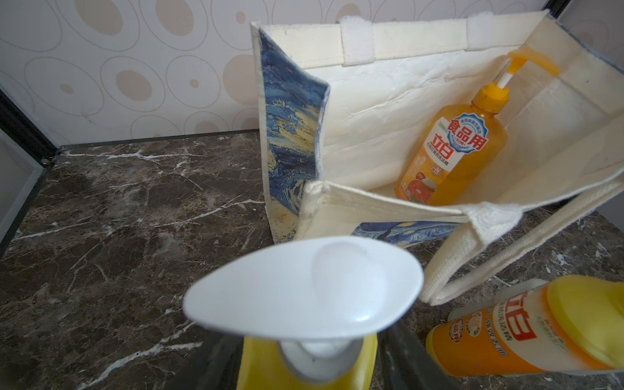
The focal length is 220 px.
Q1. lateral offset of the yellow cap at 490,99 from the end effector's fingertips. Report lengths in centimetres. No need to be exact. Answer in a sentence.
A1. That's 23 centimeters to the right.

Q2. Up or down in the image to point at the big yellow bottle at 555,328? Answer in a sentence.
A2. The answer is down.

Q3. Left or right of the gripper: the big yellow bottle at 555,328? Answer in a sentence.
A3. I'd say right.

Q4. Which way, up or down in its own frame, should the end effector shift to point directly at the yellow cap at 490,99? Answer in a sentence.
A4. To aim directly at the yellow cap at 490,99, the end effector must shift, in its own frame, up.

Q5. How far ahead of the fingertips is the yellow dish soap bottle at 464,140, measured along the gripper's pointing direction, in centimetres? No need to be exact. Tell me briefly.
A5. 23 centimeters from the fingertips.

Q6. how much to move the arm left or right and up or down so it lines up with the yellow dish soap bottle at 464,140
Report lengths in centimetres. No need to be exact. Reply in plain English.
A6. Needs 21 centimeters to the right and 2 centimeters up to point at the yellow dish soap bottle at 464,140.

